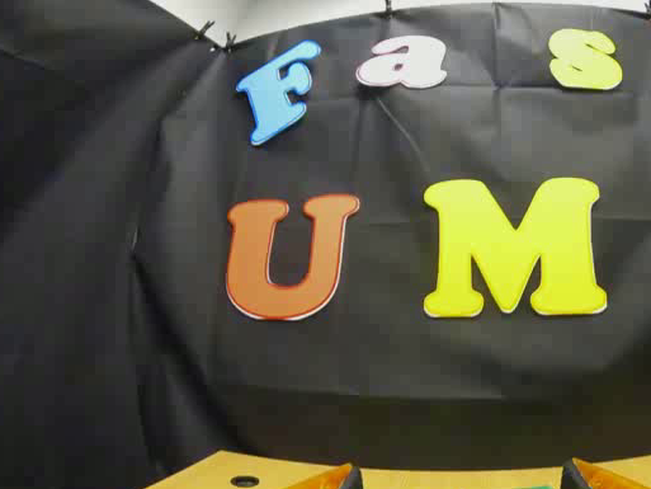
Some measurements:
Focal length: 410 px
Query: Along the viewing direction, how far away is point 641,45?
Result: Roughly 0.707 m.
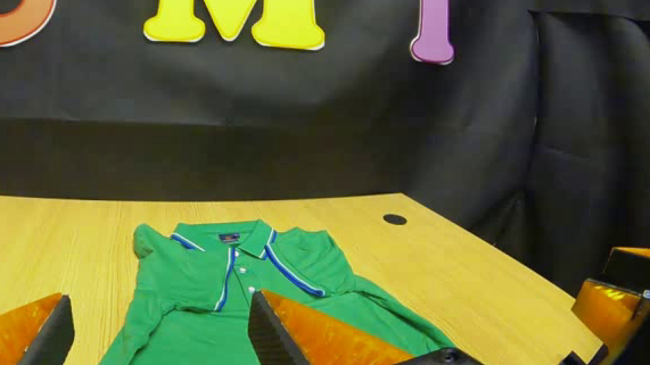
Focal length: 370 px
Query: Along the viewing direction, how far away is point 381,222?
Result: Roughly 0.705 m.
